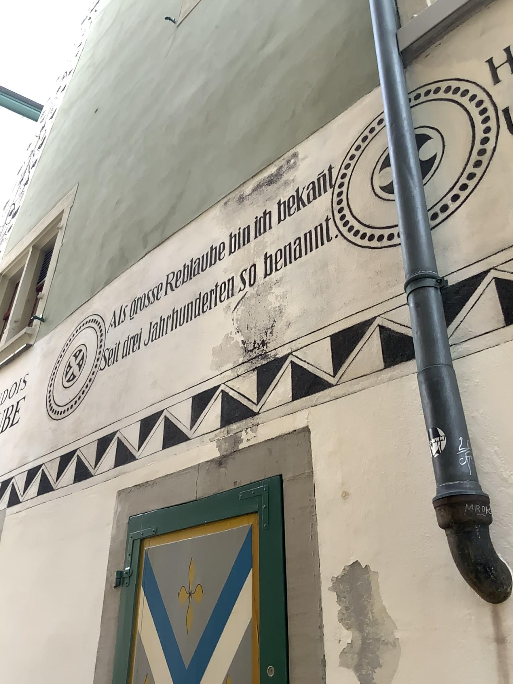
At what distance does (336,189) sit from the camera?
2406 mm

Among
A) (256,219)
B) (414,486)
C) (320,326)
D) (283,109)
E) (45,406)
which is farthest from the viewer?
(45,406)

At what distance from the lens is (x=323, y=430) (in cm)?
196

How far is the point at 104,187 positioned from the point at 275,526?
379 cm

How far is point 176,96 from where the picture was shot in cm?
450

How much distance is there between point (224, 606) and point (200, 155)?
8.51ft

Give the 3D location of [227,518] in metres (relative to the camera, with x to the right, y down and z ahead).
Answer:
(-0.11, 0.69, 2.15)

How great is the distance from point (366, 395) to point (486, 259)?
0.57 meters

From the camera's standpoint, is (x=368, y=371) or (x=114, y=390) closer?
(x=368, y=371)

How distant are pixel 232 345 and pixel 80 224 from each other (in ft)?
9.91

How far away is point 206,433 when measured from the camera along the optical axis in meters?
2.44

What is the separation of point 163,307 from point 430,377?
1.82 m

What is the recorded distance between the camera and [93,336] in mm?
3621

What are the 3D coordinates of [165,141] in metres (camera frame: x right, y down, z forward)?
(-0.66, -1.41, 4.17)

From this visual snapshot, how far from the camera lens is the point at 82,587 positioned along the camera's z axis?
2674mm

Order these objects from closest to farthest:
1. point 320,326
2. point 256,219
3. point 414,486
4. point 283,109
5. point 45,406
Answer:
point 414,486 → point 320,326 → point 256,219 → point 283,109 → point 45,406

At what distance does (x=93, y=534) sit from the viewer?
2.79 meters

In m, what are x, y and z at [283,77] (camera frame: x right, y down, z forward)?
(0.15, -1.41, 3.12)

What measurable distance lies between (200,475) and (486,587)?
1.29 metres

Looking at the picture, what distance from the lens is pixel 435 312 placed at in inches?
67.1

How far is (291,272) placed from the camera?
2424mm

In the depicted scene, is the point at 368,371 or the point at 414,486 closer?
the point at 414,486

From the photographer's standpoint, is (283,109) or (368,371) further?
(283,109)
